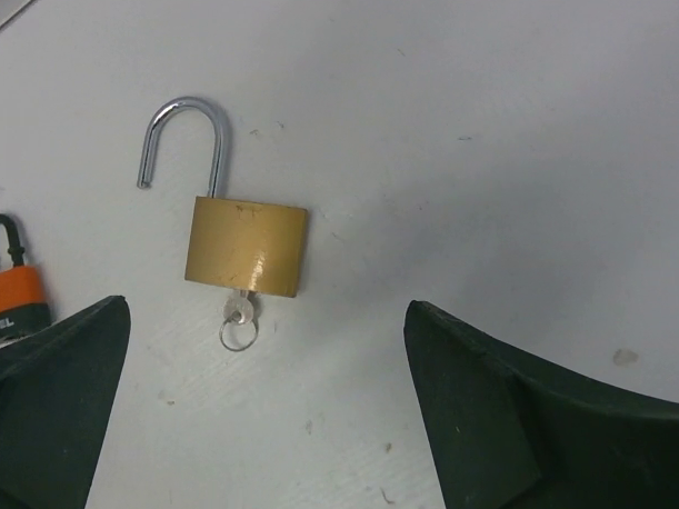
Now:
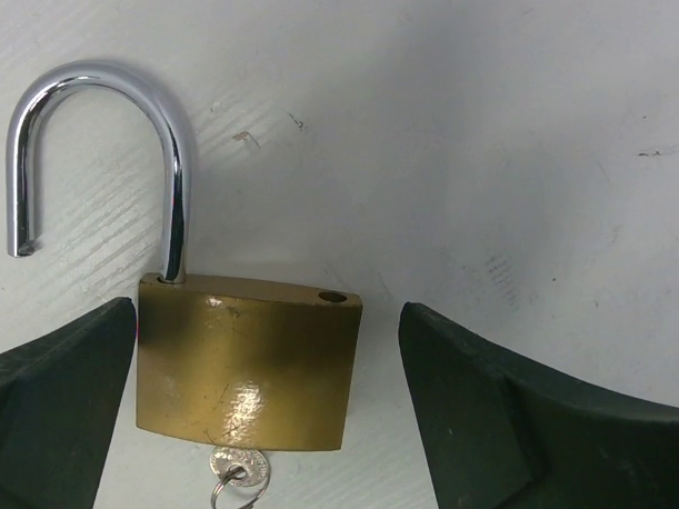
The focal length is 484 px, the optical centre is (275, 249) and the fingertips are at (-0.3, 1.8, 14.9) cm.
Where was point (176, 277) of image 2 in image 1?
[213, 194]
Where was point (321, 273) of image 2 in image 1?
[292, 201]
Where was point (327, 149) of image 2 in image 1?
[295, 137]
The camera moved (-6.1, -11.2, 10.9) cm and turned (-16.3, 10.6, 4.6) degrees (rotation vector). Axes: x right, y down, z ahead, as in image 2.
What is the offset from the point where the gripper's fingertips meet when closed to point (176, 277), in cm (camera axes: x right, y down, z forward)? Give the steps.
In image 1: (213, 194)
Lens distortion: small
Without the rotation = (213, 194) rotated by (16.3, -10.6, -4.6) degrees = (99, 49)
Parallax in y = 49 - 277 = -228 px
Pixels from centre = 49 - 249 = -200 px
Depth = (focal length * move down - pixels from centre * move ahead) / parallax = (484 * (-11.2) - (-200) * 10.9) / (-228) = (-5420.8 - (-2180)) / (-228) = -3240.8 / (-228) = 14.2 cm
Right of the camera = (x - centre x) * depth / focal length = (176 - 275) * 14.2 / 484 = -2.9 cm
Down from the camera = (y - centre y) * depth / focal length = (277 - 249) * 14.2 / 484 = 0.8 cm
From the fingertips = (right, down, depth) - fingertips = (-2.9, 0.8, 14.2) - (-0.3, 1.8, 14.9) = (-2.6, -1.0, -0.7) cm
Between the fingers? maybe
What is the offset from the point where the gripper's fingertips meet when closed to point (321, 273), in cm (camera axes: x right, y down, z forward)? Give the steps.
In image 1: (292, 201)
Lens distortion: small
Without the rotation = (292, 201) rotated by (16.3, -10.6, -4.6) degrees = (189, 54)
Parallax in y = 54 - 273 = -219 px
Pixels from centre = 54 - 249 = -195 px
Depth = (focal length * move down - pixels from centre * move ahead) / parallax = (484 * (-11.2) - (-195) * 10.9) / (-219) = (-5420.8 - (-2125.5)) / (-219) = -3295.3 / (-219) = 15.0 cm
Right of the camera = (x - centre x) * depth / focal length = (321 - 275) * 15.0 / 484 = 1.4 cm
Down from the camera = (y - centre y) * depth / focal length = (273 - 249) * 15.0 / 484 = 0.7 cm
From the fingertips = (right, down, depth) - fingertips = (1.4, 0.7, 15.0) - (-0.3, 1.8, 14.9) = (1.7, -1.1, 0.1) cm
Between the fingers? maybe
